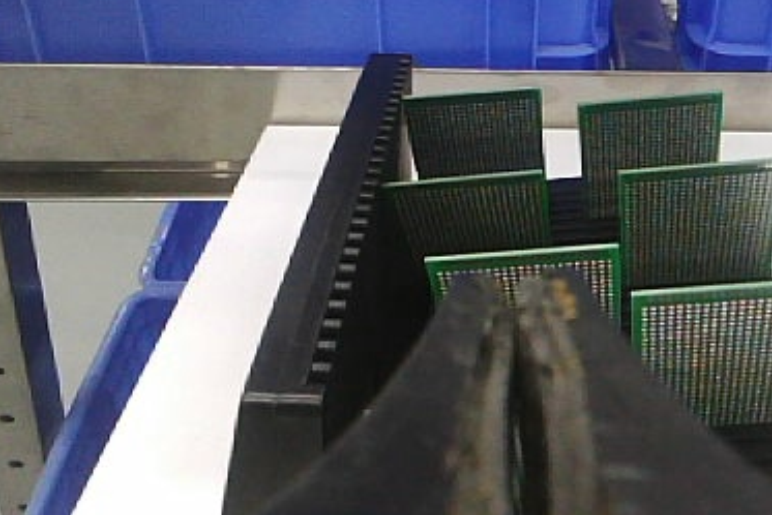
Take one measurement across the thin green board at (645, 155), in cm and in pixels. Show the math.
Real size ≈ 5.6 cm
Opposite edges: (581, 161), (717, 149)
Size in the image = √((717 - 581)² + (161 - 149)²) = 137 px
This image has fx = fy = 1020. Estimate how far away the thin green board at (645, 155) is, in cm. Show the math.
Depth = focal length · real size / size in the image = 1020 · 5.6 / 137 = 41.7 cm
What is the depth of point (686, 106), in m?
0.41
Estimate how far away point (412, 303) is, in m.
0.40
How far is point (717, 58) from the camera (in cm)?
60.0
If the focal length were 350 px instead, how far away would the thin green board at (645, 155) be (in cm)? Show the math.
Depth = focal length · real size / size in the image = 350 · 5.6 / 137 = 14.3 cm
